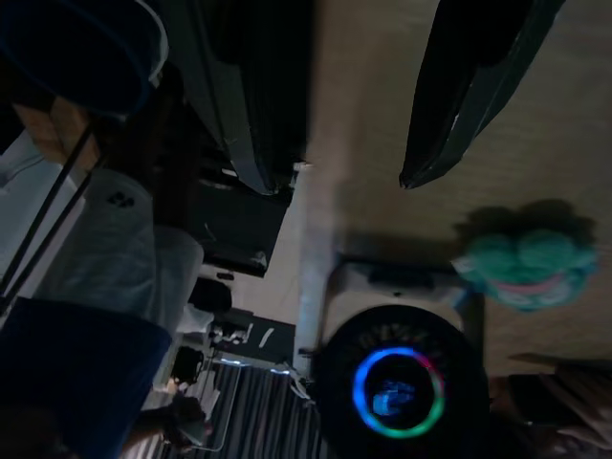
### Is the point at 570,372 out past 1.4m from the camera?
No.

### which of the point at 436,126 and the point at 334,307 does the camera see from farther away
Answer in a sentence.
Measured from the camera, the farther of the point at 436,126 and the point at 334,307 is the point at 334,307.

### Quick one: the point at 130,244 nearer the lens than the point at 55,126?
Yes.

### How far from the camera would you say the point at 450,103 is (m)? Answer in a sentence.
The camera sees the point at 450,103 at a depth of 0.076m.

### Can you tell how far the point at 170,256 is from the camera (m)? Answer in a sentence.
Measured from the camera, the point at 170,256 is 0.959m away.

